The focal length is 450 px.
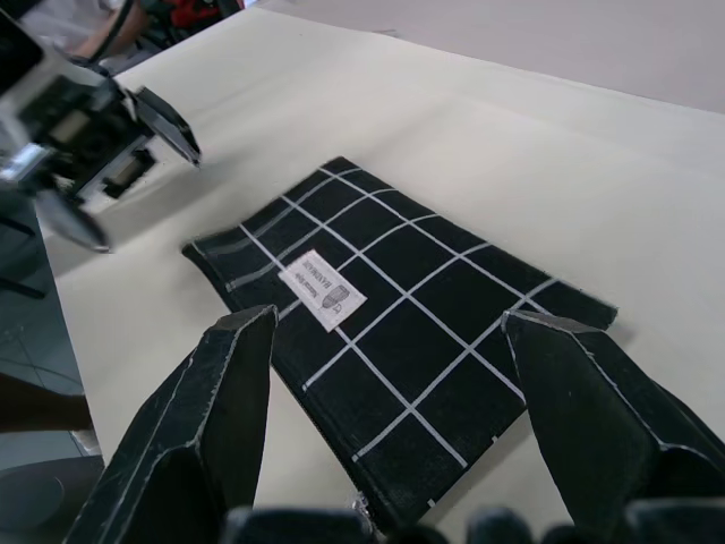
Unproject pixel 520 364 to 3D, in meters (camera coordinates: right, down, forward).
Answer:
(0.034, 0.019, 0.094)

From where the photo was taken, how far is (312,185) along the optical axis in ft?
1.006

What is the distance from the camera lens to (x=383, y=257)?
24.2 cm

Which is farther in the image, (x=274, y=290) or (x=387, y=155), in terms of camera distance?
(x=387, y=155)

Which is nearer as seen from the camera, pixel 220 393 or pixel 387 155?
pixel 220 393

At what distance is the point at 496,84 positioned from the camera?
36.8cm

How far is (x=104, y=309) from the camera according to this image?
30.6cm

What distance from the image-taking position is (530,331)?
0.301ft

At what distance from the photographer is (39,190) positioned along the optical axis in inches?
9.06

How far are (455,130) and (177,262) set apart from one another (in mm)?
225

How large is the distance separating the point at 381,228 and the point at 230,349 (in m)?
0.192

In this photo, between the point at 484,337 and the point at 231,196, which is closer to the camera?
the point at 484,337

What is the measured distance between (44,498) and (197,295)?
22.9 centimetres

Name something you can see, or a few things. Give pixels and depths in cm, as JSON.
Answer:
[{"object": "pouch", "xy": [398, 306], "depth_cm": 21.8}]

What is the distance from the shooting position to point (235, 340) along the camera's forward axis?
0.075m

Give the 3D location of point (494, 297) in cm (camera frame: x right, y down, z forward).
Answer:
(6.3, 1.1, 20.6)

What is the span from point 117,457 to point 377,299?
0.564 ft

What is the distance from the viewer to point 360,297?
22.9 cm
